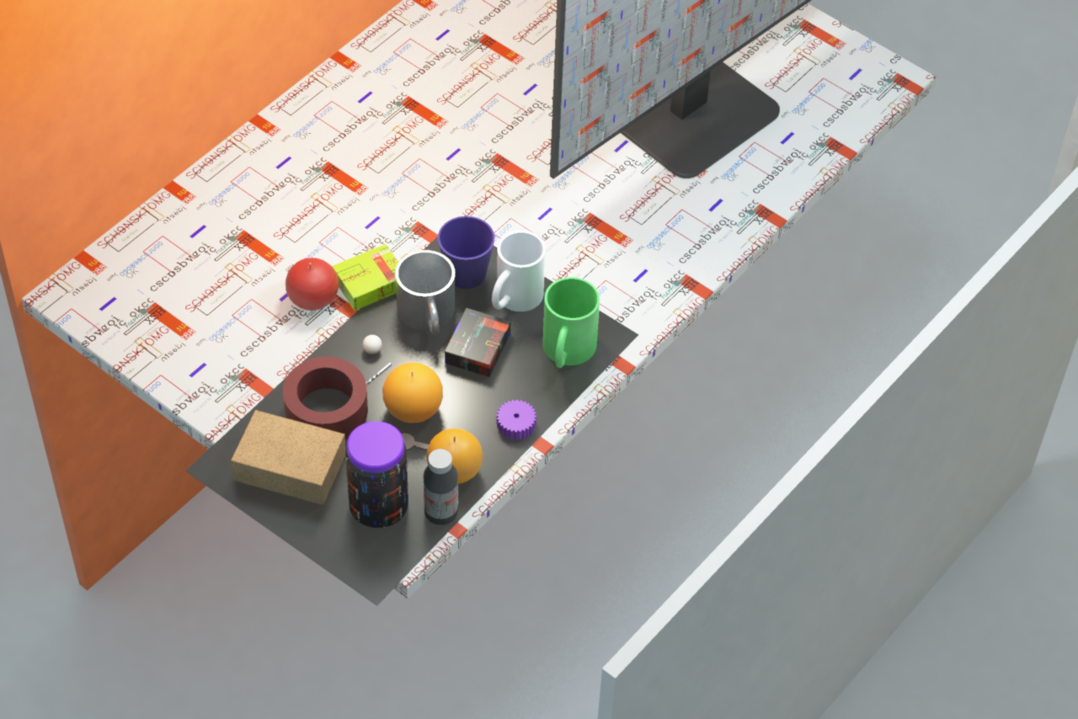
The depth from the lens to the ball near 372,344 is 10.5 feet.
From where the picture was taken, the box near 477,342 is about 10.5 feet away.
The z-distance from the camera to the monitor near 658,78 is 11.0 feet.
